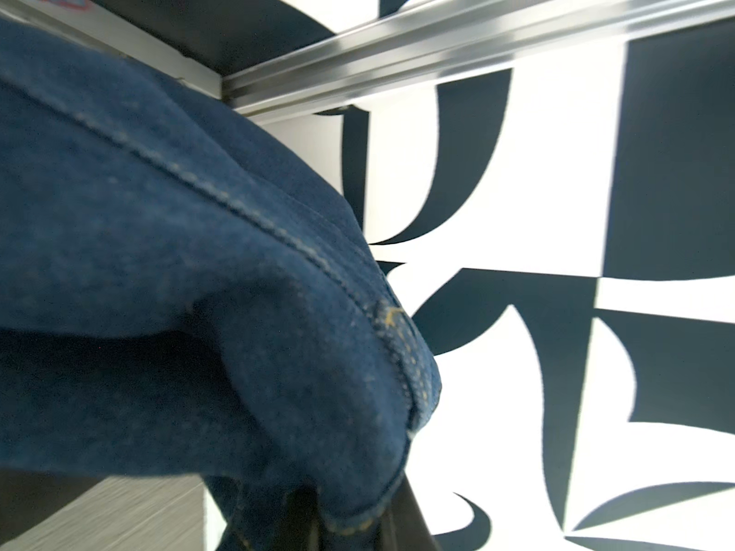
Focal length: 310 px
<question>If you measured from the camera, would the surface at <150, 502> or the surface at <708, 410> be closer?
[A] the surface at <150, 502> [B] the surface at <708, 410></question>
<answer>B</answer>
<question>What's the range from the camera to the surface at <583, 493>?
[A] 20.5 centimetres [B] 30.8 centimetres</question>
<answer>A</answer>
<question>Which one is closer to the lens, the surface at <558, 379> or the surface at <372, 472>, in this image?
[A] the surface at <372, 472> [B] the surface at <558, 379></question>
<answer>A</answer>
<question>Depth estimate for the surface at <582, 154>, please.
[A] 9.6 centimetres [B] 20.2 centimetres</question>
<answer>B</answer>
